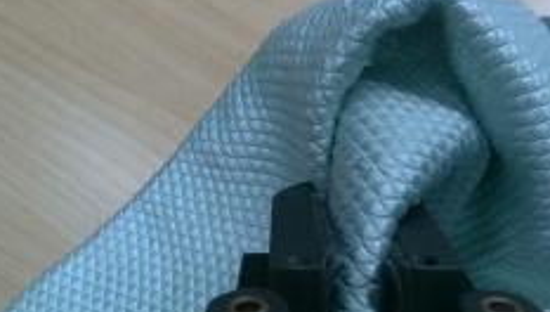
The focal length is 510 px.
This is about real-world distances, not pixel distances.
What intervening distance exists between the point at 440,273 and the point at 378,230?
1.4 cm

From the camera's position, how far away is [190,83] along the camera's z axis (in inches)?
11.71

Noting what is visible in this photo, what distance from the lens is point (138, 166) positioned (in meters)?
0.27

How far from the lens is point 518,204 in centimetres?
9.6

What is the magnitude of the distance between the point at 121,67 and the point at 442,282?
267mm

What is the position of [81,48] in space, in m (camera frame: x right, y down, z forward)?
(-0.114, -0.063, 0.312)

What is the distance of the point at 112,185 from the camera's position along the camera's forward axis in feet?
0.85

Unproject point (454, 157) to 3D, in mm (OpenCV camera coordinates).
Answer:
(33, 0, 94)

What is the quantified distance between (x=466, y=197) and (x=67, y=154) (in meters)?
0.22

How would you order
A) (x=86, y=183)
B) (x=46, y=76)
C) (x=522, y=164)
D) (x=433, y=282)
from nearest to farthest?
(x=433, y=282) → (x=522, y=164) → (x=86, y=183) → (x=46, y=76)

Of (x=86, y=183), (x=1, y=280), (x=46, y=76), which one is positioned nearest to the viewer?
(x=1, y=280)

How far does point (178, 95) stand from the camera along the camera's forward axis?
0.29 m

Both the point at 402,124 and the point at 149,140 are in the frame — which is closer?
the point at 402,124

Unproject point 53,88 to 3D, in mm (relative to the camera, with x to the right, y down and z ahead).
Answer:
(-124, -37, 295)

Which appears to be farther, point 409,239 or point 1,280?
point 1,280

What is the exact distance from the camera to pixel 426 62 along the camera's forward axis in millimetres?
102

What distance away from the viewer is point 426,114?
0.10 metres

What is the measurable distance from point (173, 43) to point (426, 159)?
249mm

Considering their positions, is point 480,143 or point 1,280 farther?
point 1,280

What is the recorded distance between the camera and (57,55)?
309mm

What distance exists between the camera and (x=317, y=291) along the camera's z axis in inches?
2.89

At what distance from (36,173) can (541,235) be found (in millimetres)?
242

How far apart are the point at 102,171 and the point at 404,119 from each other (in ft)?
0.67
